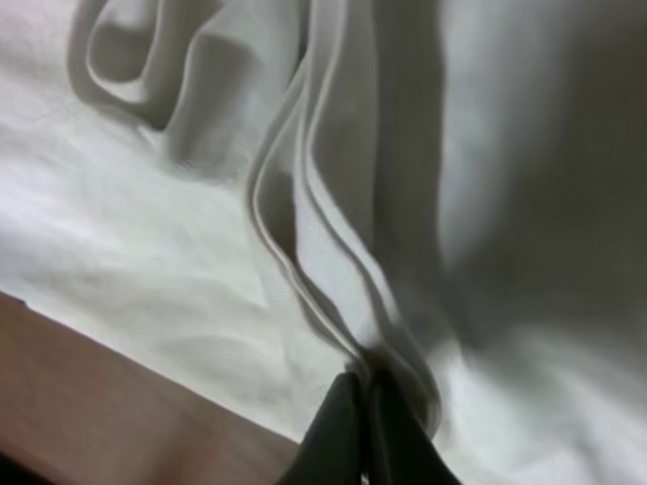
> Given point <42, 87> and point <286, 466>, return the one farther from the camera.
Point <286, 466>.
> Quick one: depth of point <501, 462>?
0.134 m.
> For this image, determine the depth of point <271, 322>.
0.141 m.
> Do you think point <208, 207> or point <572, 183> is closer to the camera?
Point <572, 183>.
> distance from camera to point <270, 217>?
0.118 m.
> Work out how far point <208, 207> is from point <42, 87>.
0.052 m.
